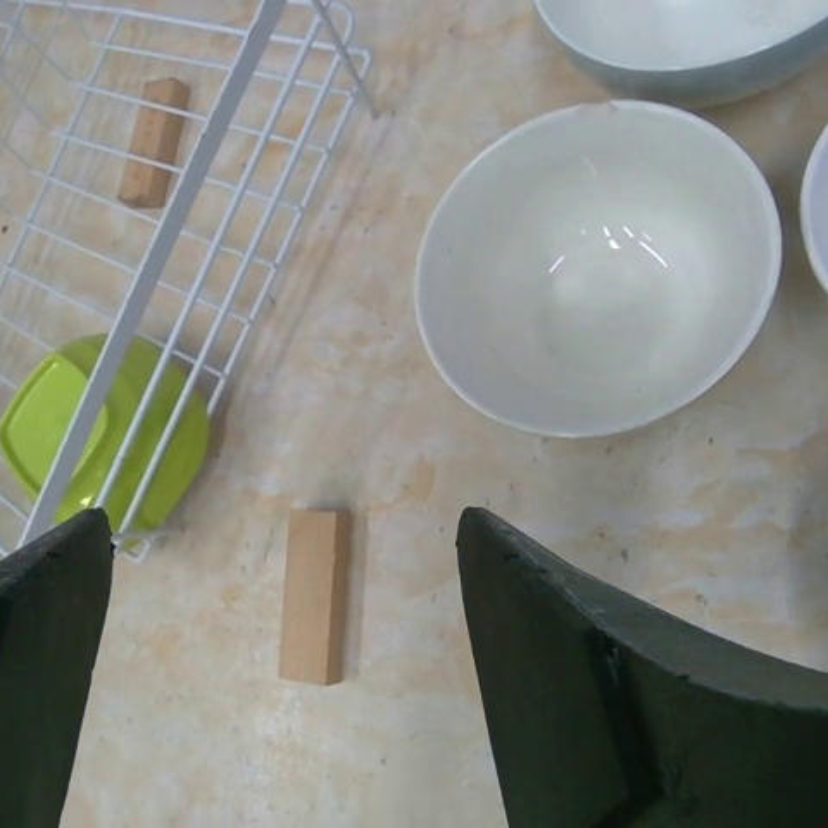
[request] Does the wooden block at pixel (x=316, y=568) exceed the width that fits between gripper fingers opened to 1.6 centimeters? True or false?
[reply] true
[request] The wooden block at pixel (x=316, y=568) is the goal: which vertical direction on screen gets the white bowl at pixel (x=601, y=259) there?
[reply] down
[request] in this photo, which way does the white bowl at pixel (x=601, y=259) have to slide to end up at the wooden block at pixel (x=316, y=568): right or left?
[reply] left
